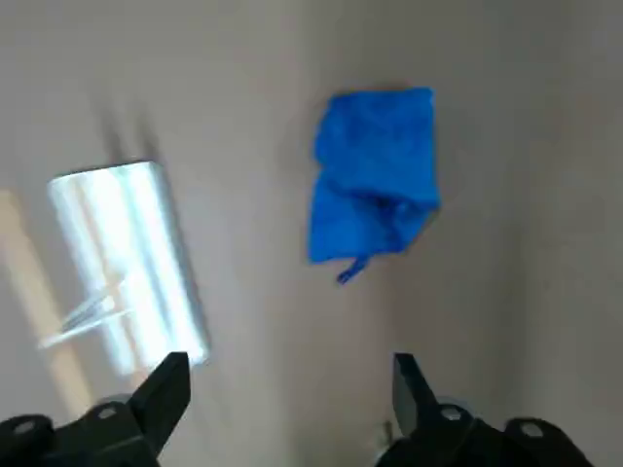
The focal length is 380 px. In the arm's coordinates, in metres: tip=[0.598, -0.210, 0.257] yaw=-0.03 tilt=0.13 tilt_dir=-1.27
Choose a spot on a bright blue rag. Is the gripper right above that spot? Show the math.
Bright blue rag: at (377, 194)
Where the gripper would land: (298, 226)
Offset right in the picture ≈ 0.081 m
Offset up in the picture ≈ 0.035 m
Picture right, in the arm's axes = (cos(yaw), sin(yaw)) = (cos(-0.03), sin(-0.03)) = (1.000, -0.030)
Picture up, in the arm's axes = (-sin(yaw), cos(yaw)) = (0.030, 1.000)
Move = offset right · picture right + offset up · picture up = 0.081 · (1.000, -0.030) + 0.035 · (0.030, 1.000) = (0.082, 0.033) m
Target = tip + move = (0.598, -0.210) + (0.082, 0.033) = (0.680, -0.177) m
Length of the move = √(0.082² + 0.033²) = 0.088 m
Lined up (within 0.02 m)? 0.088 ≥ 0.02, so no
